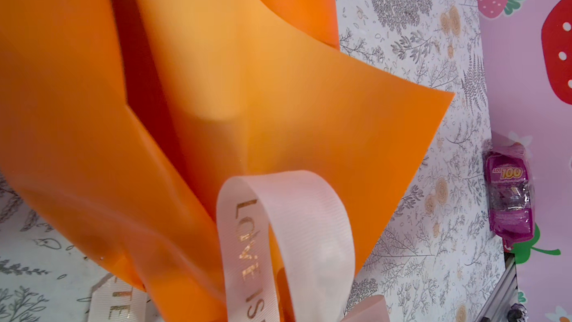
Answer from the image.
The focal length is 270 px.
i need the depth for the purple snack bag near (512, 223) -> 51.7 cm
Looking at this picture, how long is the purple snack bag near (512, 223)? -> 17.3 cm
